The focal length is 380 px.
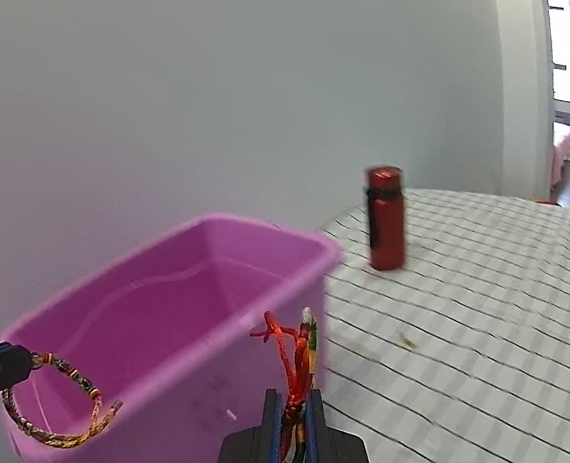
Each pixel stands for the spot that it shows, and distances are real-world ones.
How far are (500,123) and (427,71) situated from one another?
0.951m

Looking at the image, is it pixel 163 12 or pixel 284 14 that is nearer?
pixel 163 12

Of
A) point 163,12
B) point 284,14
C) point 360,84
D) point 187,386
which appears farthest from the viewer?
point 360,84

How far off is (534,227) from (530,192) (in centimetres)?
133.7

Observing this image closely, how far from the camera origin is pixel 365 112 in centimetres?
90.9

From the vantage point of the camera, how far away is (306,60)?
0.741 m

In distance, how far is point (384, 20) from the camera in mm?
892

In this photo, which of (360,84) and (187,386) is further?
(360,84)

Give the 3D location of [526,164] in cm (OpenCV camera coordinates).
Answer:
(132.1, -44.6, 179.6)

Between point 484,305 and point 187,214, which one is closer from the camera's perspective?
point 484,305

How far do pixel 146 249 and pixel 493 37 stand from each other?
6.206ft

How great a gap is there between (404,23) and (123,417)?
3.748ft

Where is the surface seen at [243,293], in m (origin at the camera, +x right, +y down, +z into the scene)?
(-0.062, 0.090, 0.550)

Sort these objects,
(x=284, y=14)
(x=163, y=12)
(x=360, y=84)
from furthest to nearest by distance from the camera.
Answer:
1. (x=360, y=84)
2. (x=284, y=14)
3. (x=163, y=12)

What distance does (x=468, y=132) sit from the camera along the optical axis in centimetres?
141.4

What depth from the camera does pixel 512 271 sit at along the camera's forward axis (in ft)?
2.039

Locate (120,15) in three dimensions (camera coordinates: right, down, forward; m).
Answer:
(-0.239, -0.339, 0.466)

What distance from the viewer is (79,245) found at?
0.501 meters

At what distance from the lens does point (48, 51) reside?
40.8 cm

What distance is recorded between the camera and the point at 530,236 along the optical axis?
73.4 centimetres

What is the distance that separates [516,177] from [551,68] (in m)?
0.694

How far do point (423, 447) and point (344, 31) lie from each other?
0.840 meters

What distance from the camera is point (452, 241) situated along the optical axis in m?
0.757
